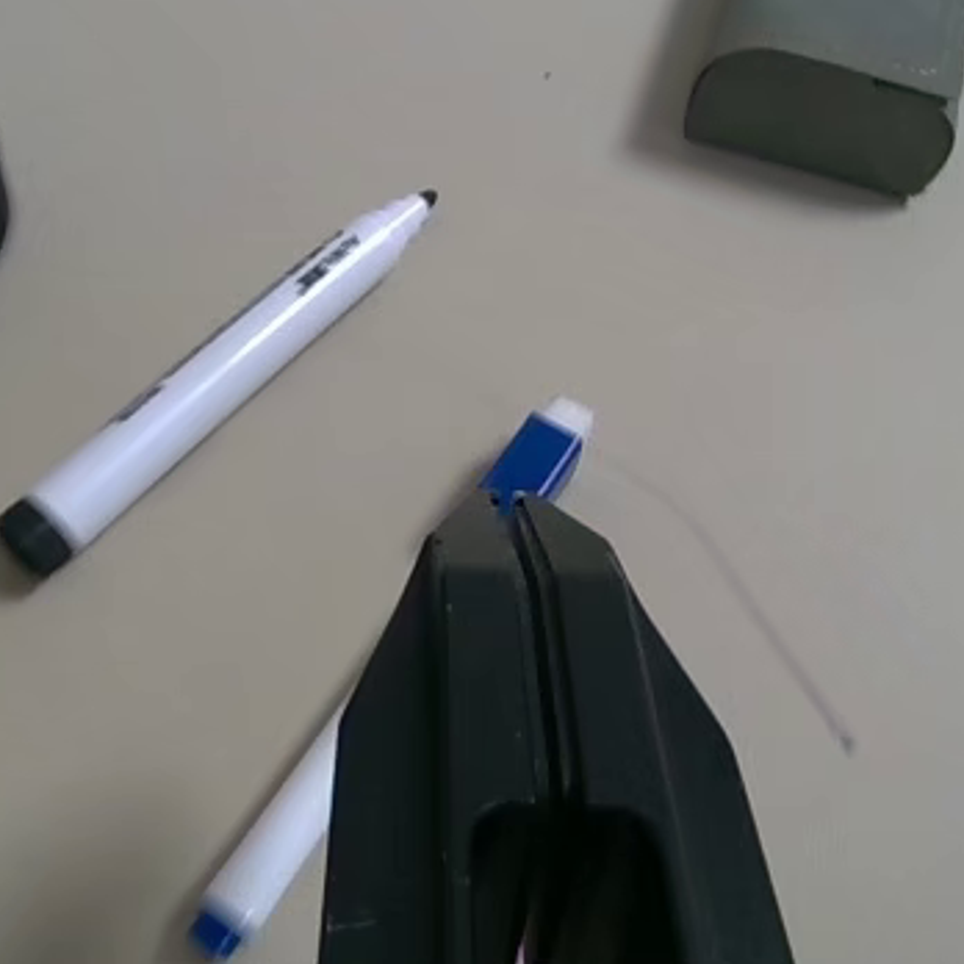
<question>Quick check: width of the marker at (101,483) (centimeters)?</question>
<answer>1.4 centimeters</answer>
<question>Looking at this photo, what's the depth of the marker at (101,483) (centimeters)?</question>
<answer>20.0 centimeters</answer>
